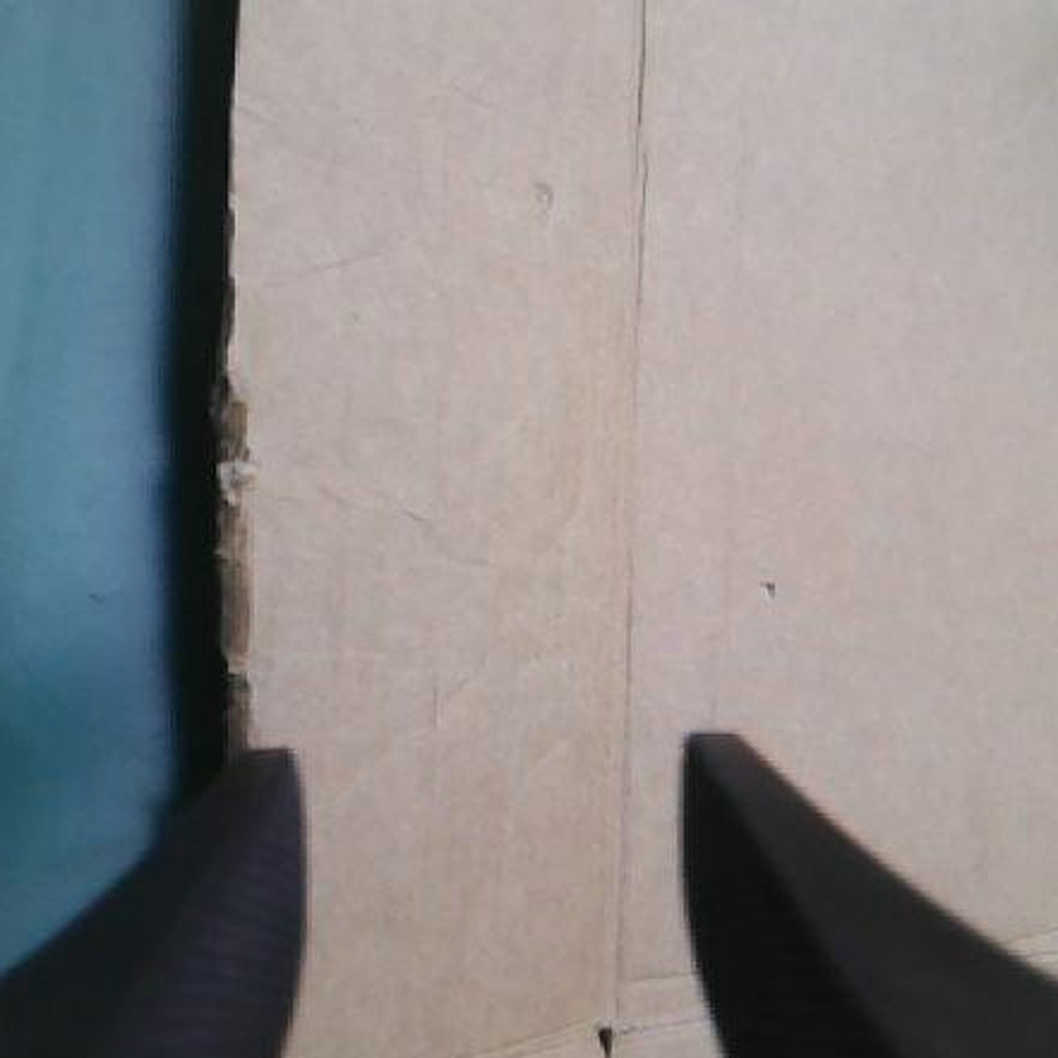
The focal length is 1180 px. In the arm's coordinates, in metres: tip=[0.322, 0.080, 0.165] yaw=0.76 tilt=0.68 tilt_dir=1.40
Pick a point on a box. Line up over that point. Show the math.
Box: pixel (682, 481)
Going straight down, the gripper lands at: (175, 722)
Offset right in the picture: about 0.119 m
Offset up in the picture: about 0.043 m
Picture right, in the arm's axes = (cos(yaw), sin(yaw)) = (cos(0.76), sin(0.76)) = (0.725, 0.689)
Picture up, in the arm's axes = (-sin(yaw), cos(yaw)) = (-0.689, 0.725)
Move = offset right * picture right + offset up * picture up = 0.119 * (0.725, 0.689) + 0.043 * (-0.689, 0.725) = (0.057, 0.113) m
Goal = tip + move = (0.322, 0.080) + (0.057, 0.113) = (0.379, 0.193) m
Length of the move = sqrt(0.057^2 + 0.113^2) = 0.127 m
Already lined up (within 0.02 m)? 0.127 >= 0.02, so no
